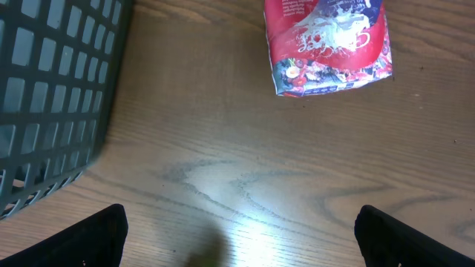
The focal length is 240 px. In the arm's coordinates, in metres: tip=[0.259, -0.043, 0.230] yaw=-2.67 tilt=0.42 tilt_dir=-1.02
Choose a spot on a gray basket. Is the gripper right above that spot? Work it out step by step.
Gray basket: at (63, 34)
Where the gripper would land: (243, 151)
Offset right in the image ~ -0.159 m
Offset up in the image ~ 0.115 m
Image right, in the arm's axes = (cos(yaw), sin(yaw)) = (cos(-2.67), sin(-2.67)) = (-0.891, -0.454)
Image up, in the arm's axes = (-sin(yaw), cos(yaw)) = (0.454, -0.891)
Move = offset right * image right + offset up * image up = -0.159 * (-0.891, -0.454) + 0.115 * (0.454, -0.891) = (0.194, -0.030) m
Goal = tip + move = (0.259, -0.043) + (0.194, -0.030) = (0.453, -0.073) m
Length of the move = sqrt(0.194**2 + (-0.030)**2) = 0.196 m
Lined up (within 0.02 m)? 0.196 >= 0.02, so no
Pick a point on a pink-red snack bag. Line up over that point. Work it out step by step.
Pink-red snack bag: at (329, 35)
Where the gripper would land: (243, 151)
Offset right in the image ~ 0.092 m
Offset up in the image ~ 0.136 m
Image right, in the arm's axes = (cos(yaw), sin(yaw)) = (cos(-2.67), sin(-2.67)) = (-0.891, -0.454)
Image up, in the arm's axes = (-sin(yaw), cos(yaw)) = (0.454, -0.891)
Move = offset right * image right + offset up * image up = 0.092 * (-0.891, -0.454) + 0.136 * (0.454, -0.891) = (-0.020, -0.163) m
Goal = tip + move = (0.259, -0.043) + (-0.020, -0.163) = (0.239, -0.206) m
Length of the move = sqrt((-0.020)**2 + (-0.163)**2) = 0.164 m
Already lined up (within 0.02 m)? 0.164 >= 0.02, so no
